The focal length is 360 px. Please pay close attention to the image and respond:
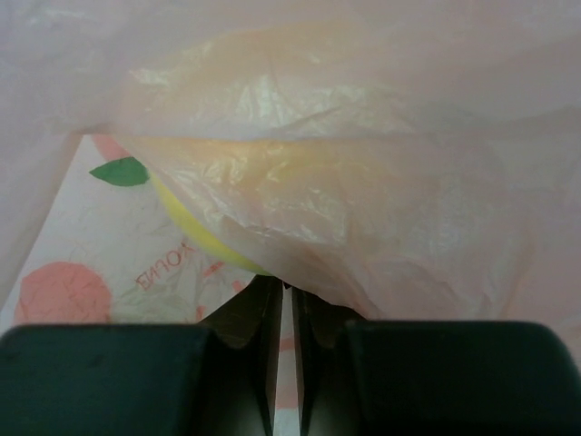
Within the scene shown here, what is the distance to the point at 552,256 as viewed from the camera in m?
0.132

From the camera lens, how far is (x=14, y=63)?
20.5cm

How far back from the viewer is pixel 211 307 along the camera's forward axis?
17.8cm

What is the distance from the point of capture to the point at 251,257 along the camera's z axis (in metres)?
0.133

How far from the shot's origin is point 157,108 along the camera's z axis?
178mm

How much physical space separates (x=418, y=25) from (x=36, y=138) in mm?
209

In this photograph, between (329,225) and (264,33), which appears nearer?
(329,225)

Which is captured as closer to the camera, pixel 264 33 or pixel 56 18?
pixel 264 33

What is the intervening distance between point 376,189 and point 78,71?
7.04 inches

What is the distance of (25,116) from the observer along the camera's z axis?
0.202m

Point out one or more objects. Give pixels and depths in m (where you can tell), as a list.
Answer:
- bag (363, 209): 0.145 m
- yellow fruit (186, 222)

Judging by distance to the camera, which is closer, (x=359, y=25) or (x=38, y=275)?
(x=359, y=25)

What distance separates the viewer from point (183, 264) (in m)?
0.181

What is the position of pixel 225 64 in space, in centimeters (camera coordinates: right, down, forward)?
(-3.1, -7.4, 17.3)

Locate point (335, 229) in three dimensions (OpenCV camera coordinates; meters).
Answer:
(0.019, 0.005, 0.143)

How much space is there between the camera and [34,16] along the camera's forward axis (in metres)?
0.202

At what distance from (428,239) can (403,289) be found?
2.2cm

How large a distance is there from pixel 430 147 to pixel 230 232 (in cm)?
9.1
